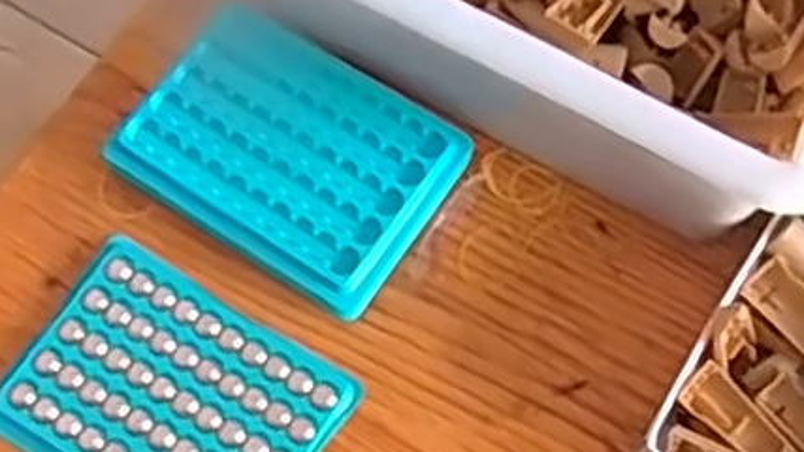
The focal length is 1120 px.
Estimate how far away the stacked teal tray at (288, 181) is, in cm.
48.4
